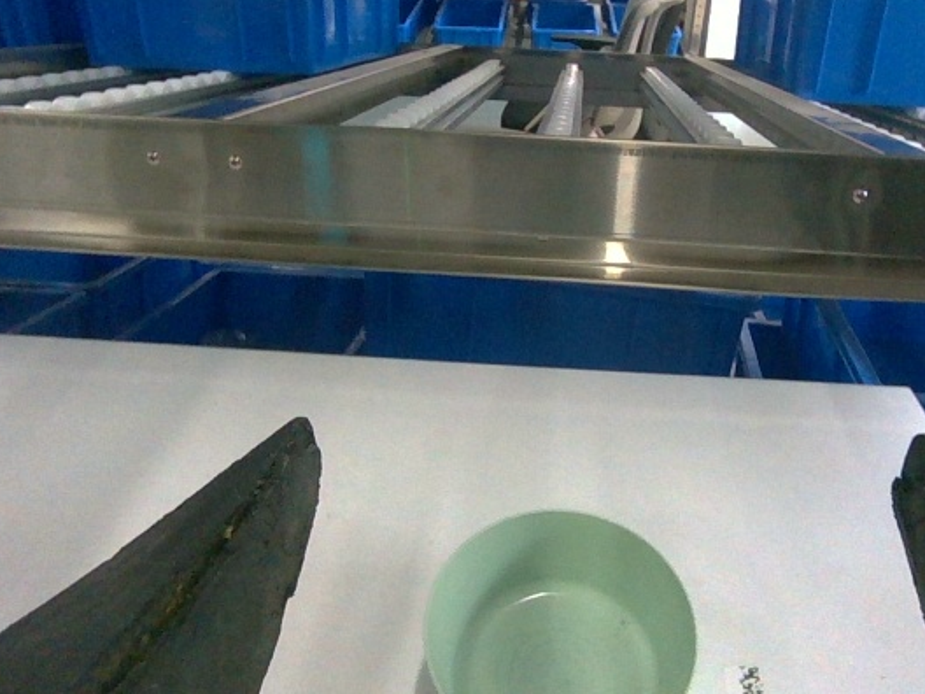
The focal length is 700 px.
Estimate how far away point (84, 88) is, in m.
0.88
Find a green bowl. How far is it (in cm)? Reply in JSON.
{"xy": [559, 605], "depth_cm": 36.6}
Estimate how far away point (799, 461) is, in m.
0.47
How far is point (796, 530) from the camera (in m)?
0.42
